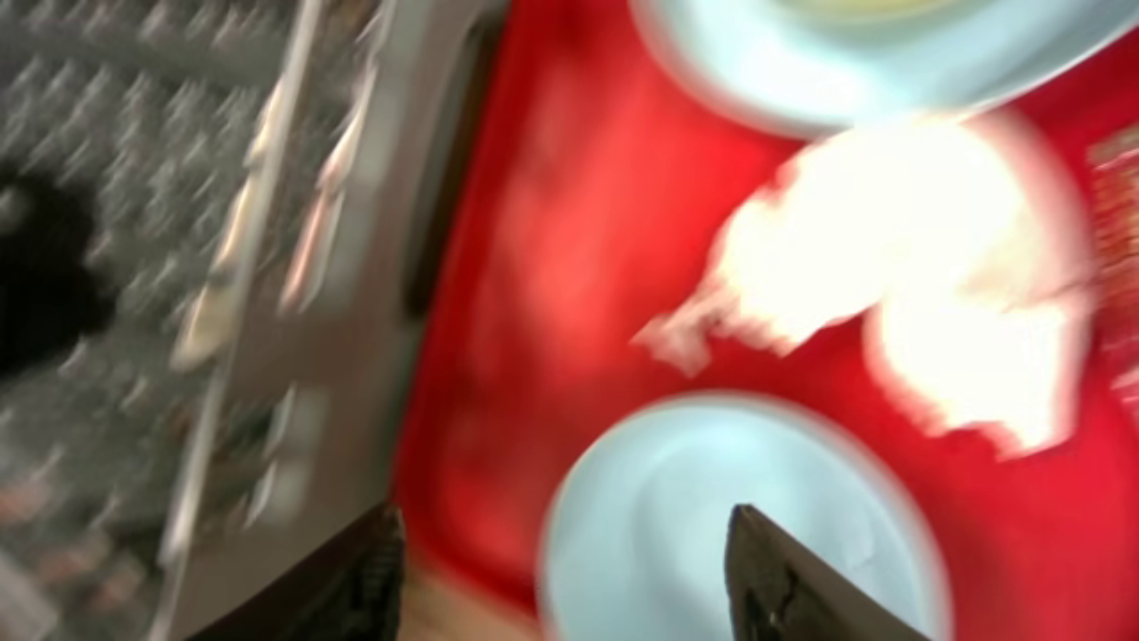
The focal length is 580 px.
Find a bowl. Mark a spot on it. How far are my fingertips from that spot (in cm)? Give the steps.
Where the fingertips would meet: at (562, 530), depth ~ 9.5 cm
Bowl: at (709, 453), depth ~ 22.1 cm
Forward = object depth - fingertip depth = 22.1 - 9.5 = 12.6 cm
Right of the fingertips ~ 5.6 cm
Down from the fingertips ~ 1.7 cm
Straight-line distance = sqrt(forward**2 + right**2 + down**2) = sqrt(12.6**2 + 5.6**2 + 1.7**2) = 13.9 cm
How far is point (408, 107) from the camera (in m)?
0.245
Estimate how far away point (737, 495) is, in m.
0.220
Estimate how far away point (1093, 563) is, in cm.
17.8
